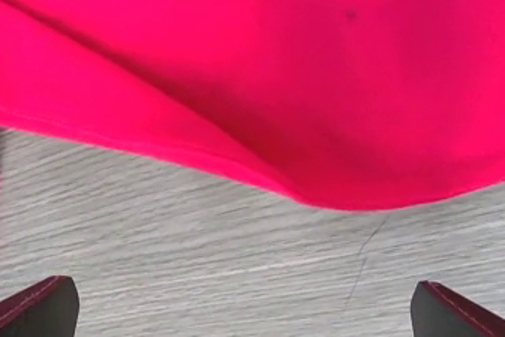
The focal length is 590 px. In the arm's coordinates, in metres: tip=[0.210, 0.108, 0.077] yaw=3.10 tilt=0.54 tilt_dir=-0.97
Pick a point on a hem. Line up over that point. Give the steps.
Hem: pixel (354, 201)
Where the gripper would land: (303, 200)
Offset right in the picture ≈ 0.017 m
Offset up in the picture ≈ 0.002 m
Picture right, in the arm's axes = (cos(yaw), sin(yaw)) = (cos(3.10), sin(3.10)) = (-0.999, 0.042)
Picture up, in the arm's axes = (-sin(yaw), cos(yaw)) = (-0.042, -0.999)
Move = offset right × picture right + offset up × picture up = 0.017 × (-0.999, 0.042) + 0.002 × (-0.042, -0.999) = (-0.017, -0.001) m
Goal = tip + move = (0.210, 0.108) + (-0.017, -0.001) = (0.193, 0.107) m
Length of the move = √((-0.017)² + (-0.001)²) = 0.017 m
Already lined up (within 0.02 m)? 0.017 < 0.02, so yes
